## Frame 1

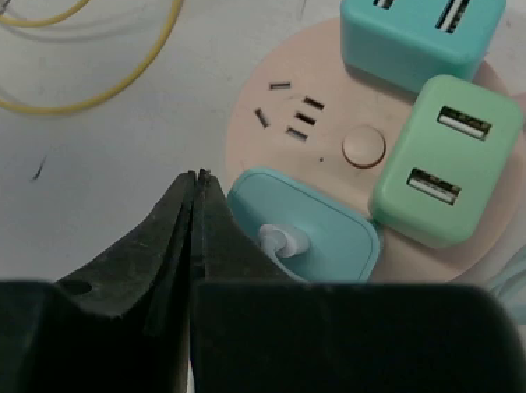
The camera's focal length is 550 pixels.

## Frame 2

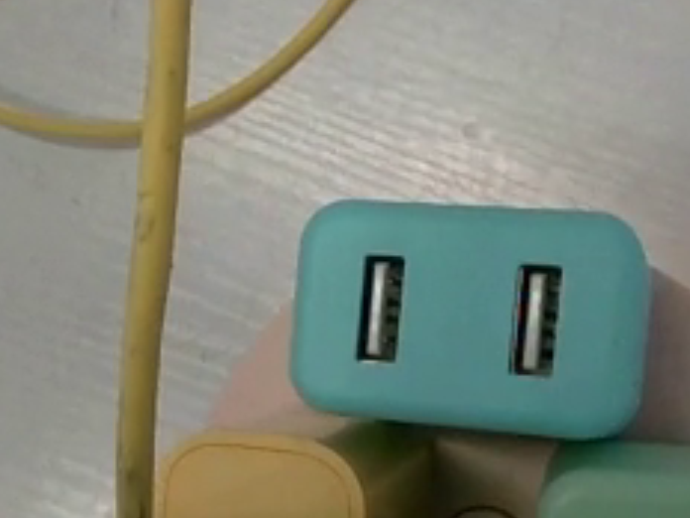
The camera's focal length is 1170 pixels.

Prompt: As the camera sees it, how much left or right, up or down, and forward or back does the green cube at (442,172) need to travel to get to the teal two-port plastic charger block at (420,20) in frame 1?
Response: Left by 2 millimeters / up by 40 millimeters / forward by 10 millimeters.

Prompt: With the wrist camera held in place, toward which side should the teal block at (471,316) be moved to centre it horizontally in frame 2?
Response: Left.

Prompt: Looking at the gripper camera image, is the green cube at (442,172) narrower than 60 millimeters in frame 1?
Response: Yes.

